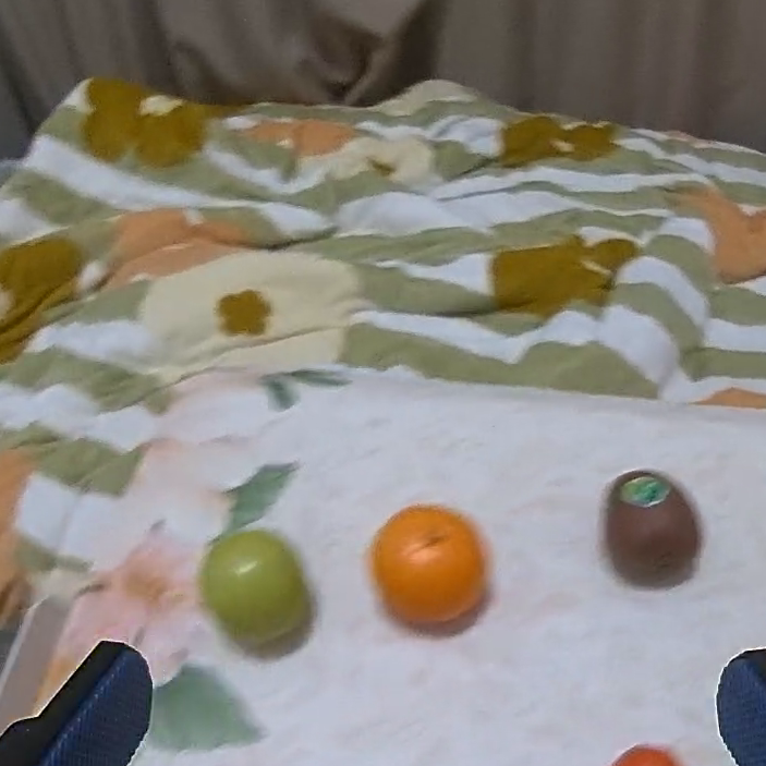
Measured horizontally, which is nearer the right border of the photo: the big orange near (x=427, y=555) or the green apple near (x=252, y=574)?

The big orange.

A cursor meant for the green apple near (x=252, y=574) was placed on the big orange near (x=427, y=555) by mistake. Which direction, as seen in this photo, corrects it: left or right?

Left.

